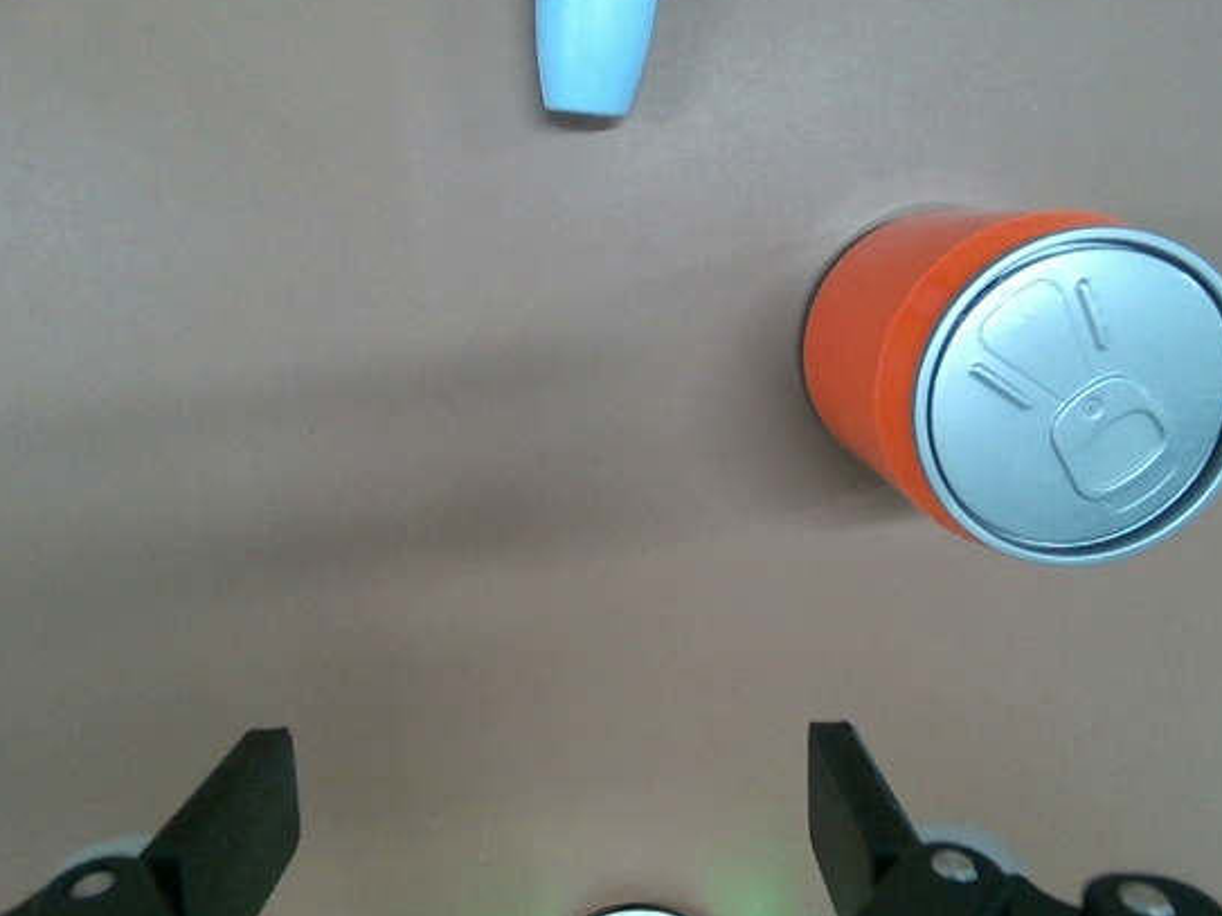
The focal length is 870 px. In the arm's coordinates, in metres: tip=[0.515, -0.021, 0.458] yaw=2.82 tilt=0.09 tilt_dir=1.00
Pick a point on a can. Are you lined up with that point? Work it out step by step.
Can: at (1043, 372)
Spot straight below the gripper: (603, 370)
Gap right in the image: about 0.217 m
Gap up in the image: about 0.027 m
Image right, in the arm's axes = (cos(yaw), sin(yaw)) = (cos(2.82), sin(2.82)) = (-0.949, 0.316)
Image up, in the arm's axes = (-sin(yaw), cos(yaw)) = (-0.316, -0.949)
Move = gap right * image right + gap up * image up = 0.217 * (-0.949, 0.316) + 0.027 * (-0.316, -0.949) = (-0.214, 0.043) m
Goal = tip + move = (0.515, -0.021) + (-0.214, 0.043) = (0.301, 0.022) m
Distance to move = sqrt((-0.214)^2 + 0.043^2) = 0.218 m
Lined up (within 0.02 m)? 0.218 >= 0.02, so no
